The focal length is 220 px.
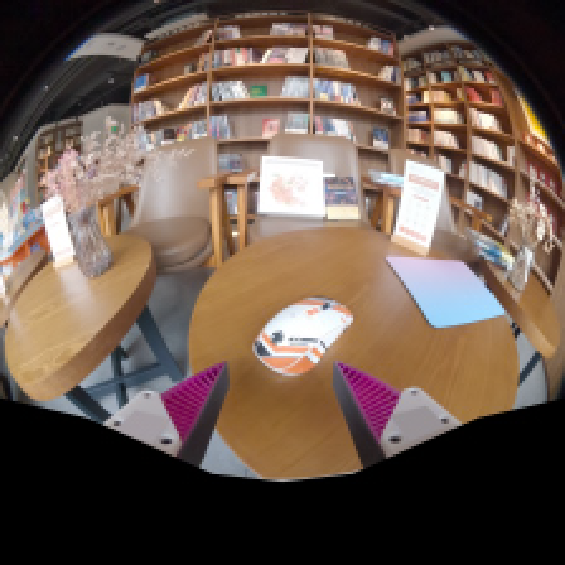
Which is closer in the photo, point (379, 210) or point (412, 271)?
point (412, 271)

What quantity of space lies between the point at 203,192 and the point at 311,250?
758mm

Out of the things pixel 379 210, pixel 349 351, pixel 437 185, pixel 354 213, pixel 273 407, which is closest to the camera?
pixel 273 407

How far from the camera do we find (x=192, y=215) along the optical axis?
955 millimetres

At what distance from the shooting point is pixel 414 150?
2.672m

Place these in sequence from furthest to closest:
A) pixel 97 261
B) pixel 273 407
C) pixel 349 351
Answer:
pixel 97 261 → pixel 349 351 → pixel 273 407

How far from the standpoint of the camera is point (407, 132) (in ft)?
8.386

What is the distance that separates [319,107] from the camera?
1492mm

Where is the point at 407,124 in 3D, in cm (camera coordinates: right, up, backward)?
(205.6, 258.3, -245.6)

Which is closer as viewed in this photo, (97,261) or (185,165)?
(97,261)

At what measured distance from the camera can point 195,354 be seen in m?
0.231

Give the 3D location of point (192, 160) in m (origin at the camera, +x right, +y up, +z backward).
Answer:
(-0.440, 0.597, -0.901)

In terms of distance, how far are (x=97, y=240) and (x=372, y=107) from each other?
2.354m

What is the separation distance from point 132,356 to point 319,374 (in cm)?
91.1

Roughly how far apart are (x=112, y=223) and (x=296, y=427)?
1098 millimetres

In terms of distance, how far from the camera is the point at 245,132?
169.4 cm

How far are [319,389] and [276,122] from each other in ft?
6.914

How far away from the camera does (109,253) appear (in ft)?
1.222

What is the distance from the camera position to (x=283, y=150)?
0.920m

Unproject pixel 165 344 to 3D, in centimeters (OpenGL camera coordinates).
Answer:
(-36.0, -19.2, -59.0)

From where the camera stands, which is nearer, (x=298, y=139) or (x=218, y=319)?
(x=218, y=319)

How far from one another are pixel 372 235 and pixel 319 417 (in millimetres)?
468

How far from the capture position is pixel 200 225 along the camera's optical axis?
32.76 inches
